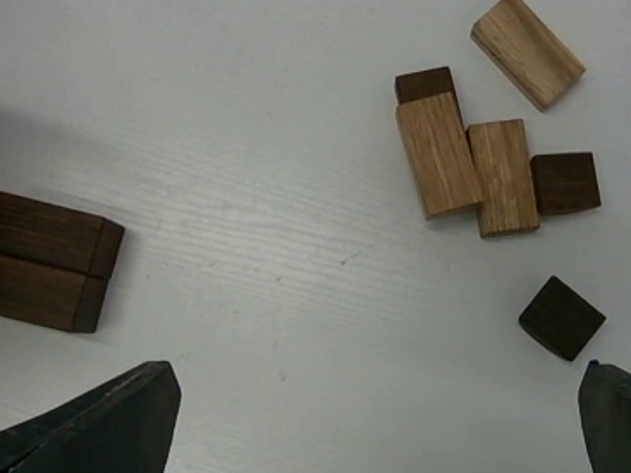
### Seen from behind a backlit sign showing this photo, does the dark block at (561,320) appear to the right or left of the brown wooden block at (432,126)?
left

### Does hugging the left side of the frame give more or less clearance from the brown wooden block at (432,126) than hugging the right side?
more

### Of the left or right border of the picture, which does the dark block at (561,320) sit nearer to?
right

